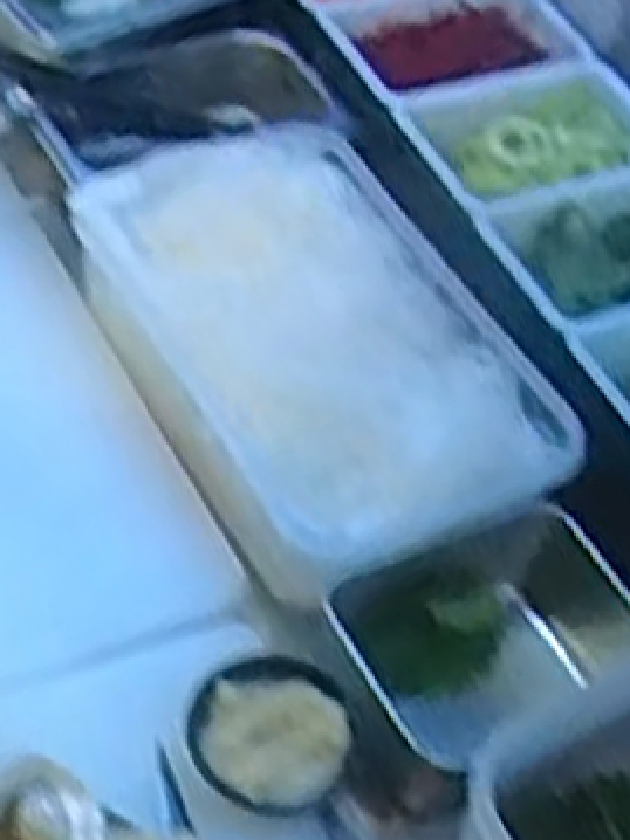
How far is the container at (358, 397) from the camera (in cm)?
76.5
